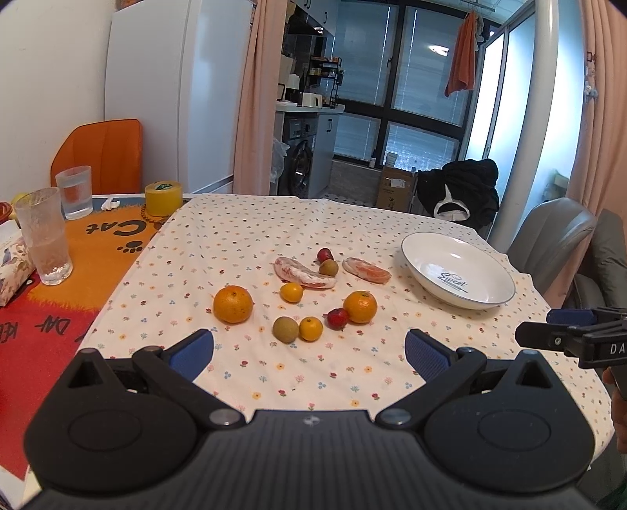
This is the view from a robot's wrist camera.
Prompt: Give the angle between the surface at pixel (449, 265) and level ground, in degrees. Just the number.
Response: 11

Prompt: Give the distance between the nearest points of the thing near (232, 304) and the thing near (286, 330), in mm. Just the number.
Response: 31

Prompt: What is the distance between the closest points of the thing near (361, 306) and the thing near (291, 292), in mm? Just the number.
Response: 51

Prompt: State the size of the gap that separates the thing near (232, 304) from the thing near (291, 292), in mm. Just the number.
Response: 48

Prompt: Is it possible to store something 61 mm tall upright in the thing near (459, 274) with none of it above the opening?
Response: no

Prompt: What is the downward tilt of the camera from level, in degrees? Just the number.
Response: 30

